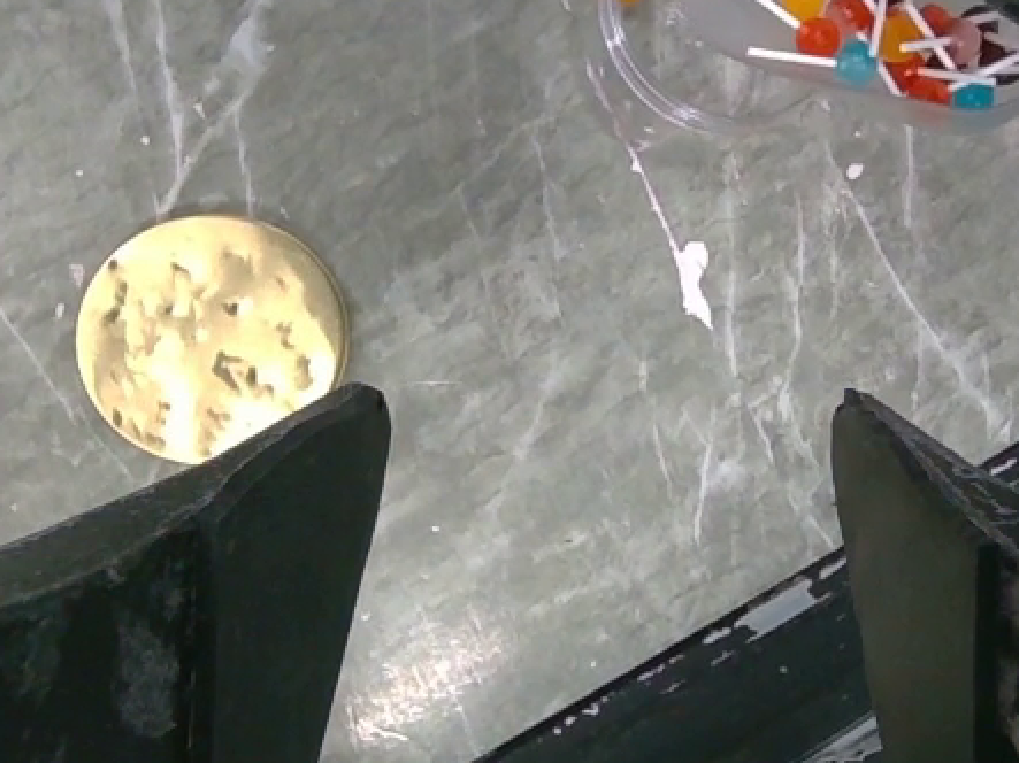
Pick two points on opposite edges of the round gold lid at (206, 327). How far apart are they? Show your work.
Actual size ≈ 8.3 cm
Opposite edges: (87, 395), (320, 264)
Size in pixels = √((320 - 87)² + (395 - 264)²) = 267 px
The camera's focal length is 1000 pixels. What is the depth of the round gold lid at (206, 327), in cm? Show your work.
Distance from the camera = focal length × actual size / size in pixels = 1000 × 8.3 / 267 = 31.1 cm
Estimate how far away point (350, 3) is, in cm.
35.4
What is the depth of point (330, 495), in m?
0.123
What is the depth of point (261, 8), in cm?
34.5
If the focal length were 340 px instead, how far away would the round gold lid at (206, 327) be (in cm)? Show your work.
Distance from the camera = focal length × actual size / size in pixels = 340 × 8.3 / 267 = 10.6 cm
